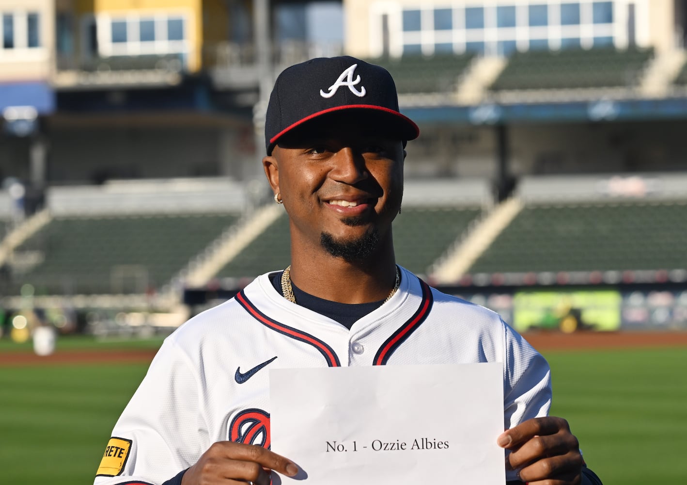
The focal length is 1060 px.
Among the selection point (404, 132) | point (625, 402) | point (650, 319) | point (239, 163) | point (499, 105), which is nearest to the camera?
point (404, 132)

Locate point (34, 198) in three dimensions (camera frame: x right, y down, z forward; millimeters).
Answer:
(-9766, -1402, 33625)

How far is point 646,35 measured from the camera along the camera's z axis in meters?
33.8

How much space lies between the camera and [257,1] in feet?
109

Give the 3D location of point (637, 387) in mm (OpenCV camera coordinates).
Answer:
(3871, 1905, 14008)

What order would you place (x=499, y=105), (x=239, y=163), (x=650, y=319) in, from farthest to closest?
1. (x=239, y=163)
2. (x=499, y=105)
3. (x=650, y=319)

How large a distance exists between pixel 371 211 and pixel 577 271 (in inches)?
963

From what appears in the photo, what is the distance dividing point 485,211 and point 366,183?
28.5 m

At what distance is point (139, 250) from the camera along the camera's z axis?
29984 millimetres

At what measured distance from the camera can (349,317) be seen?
2467mm

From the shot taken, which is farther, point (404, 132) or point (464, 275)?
point (464, 275)

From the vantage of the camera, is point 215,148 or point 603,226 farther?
point 215,148

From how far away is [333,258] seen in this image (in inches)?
97.2

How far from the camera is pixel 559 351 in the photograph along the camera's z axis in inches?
807

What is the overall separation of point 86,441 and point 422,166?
25328mm

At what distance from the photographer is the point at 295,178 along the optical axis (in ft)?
8.05

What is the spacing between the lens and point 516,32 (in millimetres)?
34219

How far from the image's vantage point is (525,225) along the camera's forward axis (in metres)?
29.4

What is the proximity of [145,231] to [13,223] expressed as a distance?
445 cm

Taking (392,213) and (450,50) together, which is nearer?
(392,213)

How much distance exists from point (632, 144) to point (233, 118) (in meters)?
13.1

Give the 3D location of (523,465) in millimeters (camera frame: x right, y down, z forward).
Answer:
(377, 468, 2229)

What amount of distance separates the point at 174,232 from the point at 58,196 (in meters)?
4.85
